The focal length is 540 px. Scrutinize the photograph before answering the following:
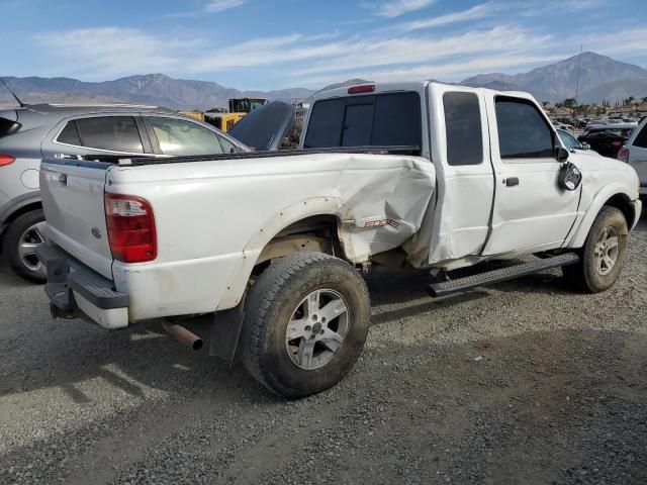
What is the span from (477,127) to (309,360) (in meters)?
2.24

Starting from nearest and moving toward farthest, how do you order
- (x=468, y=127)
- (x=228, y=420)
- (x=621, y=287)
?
1. (x=228, y=420)
2. (x=468, y=127)
3. (x=621, y=287)

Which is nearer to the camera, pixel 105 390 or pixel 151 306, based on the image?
pixel 151 306

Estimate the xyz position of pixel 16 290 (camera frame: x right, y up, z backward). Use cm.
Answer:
(-321, -50, -569)

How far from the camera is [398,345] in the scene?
4.29 m

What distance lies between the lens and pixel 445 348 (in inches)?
166

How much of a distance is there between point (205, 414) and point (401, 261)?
1.83 metres

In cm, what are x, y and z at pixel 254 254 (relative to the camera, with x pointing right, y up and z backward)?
(-40, -7, -310)

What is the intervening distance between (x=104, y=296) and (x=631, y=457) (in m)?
2.82

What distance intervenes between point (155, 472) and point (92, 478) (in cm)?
30

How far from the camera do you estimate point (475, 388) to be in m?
3.58

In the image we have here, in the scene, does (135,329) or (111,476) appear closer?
(111,476)

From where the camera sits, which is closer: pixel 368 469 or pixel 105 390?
pixel 368 469

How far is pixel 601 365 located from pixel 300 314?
7.33 feet

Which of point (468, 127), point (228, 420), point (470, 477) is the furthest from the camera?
point (468, 127)

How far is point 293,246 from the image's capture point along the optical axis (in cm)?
362

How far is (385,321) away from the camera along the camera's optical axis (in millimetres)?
4797

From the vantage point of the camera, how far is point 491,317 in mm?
4875

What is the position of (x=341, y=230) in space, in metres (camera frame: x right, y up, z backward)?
(0.12, 0.08, -3.58)

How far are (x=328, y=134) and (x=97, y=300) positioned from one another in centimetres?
281

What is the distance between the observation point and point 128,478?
2684mm

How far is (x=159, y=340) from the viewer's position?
4.39 metres

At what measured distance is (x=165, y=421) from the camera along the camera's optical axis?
3.21 meters
